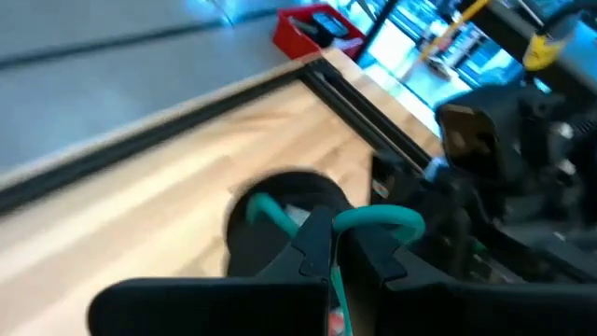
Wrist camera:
1. Distance of the bend at x=359, y=217 from the lens? Use millimeters.
88mm
2. Depth reading at the spot at pixel x=344, y=245? Use millimeters.
87mm
3. Compared with the spot at pixel x=576, y=162, is the spot at pixel x=55, y=213 farther from the camera? Return a boolean.
true
4. Camera distance of the spot at pixel x=421, y=252? Use millimeters.
166mm
